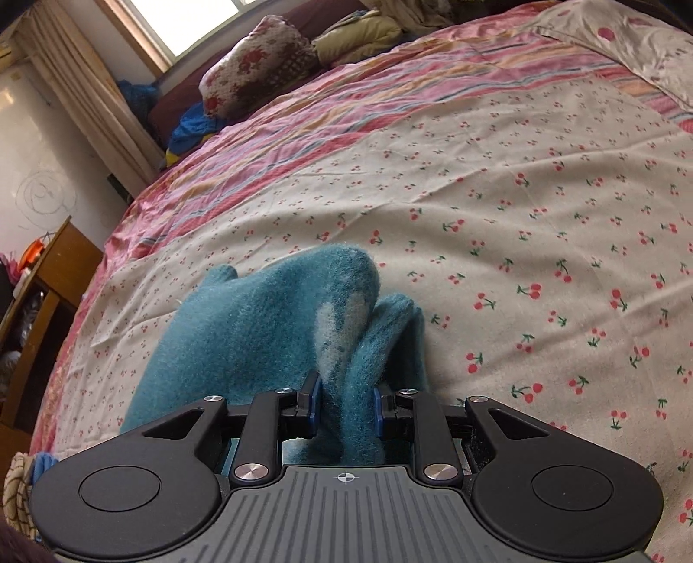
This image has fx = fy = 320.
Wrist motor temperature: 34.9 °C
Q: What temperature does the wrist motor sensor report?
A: The wrist motor temperature is 34.9 °C.
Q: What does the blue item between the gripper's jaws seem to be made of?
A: Soft, fuzzy fabric
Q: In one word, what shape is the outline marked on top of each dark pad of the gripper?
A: Oval
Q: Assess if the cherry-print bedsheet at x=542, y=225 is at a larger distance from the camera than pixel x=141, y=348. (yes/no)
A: no
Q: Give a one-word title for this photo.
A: Bedroom
